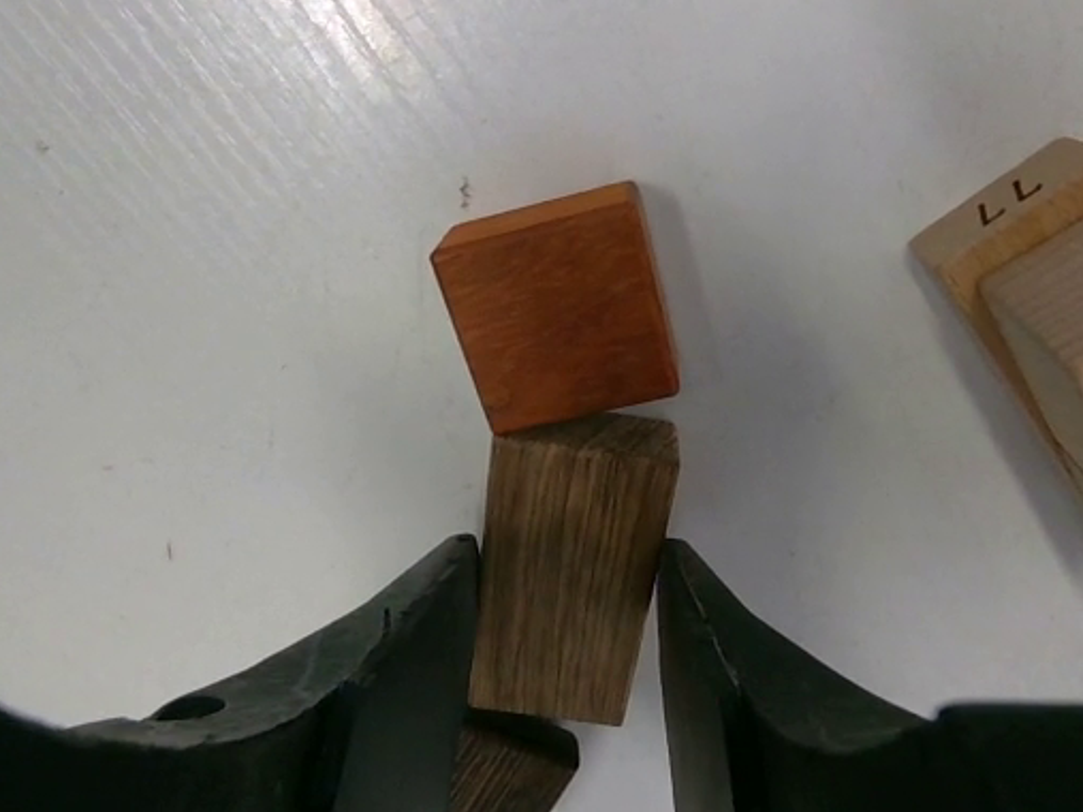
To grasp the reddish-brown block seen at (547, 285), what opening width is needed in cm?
roughly 3.0 cm
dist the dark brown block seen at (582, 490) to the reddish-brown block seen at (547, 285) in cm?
roughly 3.3 cm
